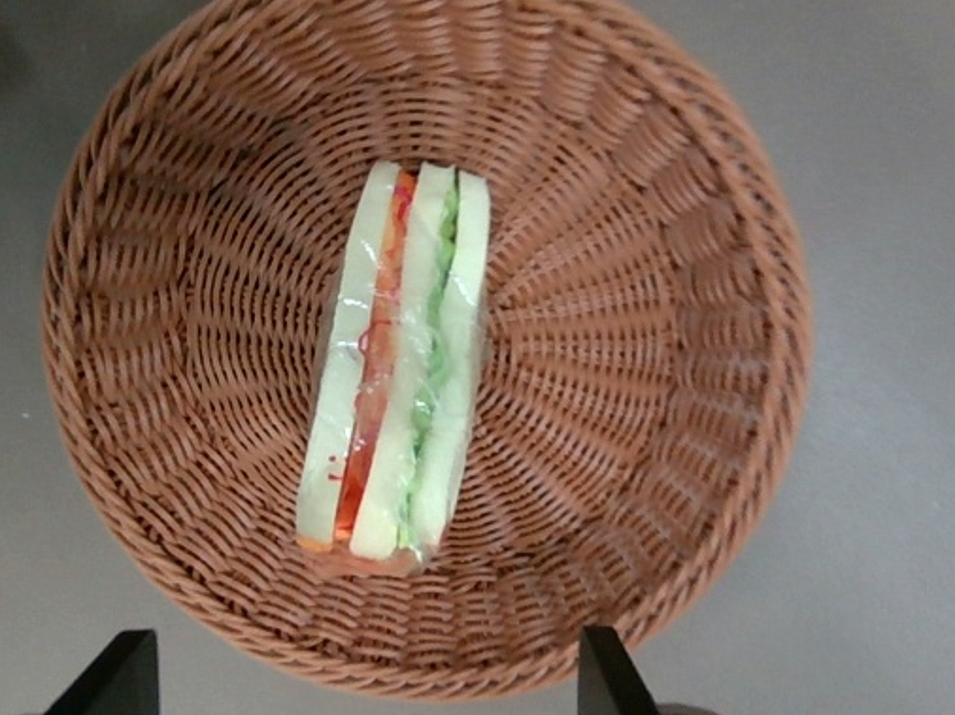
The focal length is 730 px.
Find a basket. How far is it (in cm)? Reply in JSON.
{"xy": [657, 268], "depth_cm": 31.1}
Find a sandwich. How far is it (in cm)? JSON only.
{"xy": [399, 363], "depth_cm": 24.7}
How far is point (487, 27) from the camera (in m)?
0.271
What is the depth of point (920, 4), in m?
0.295
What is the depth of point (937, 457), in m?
0.332
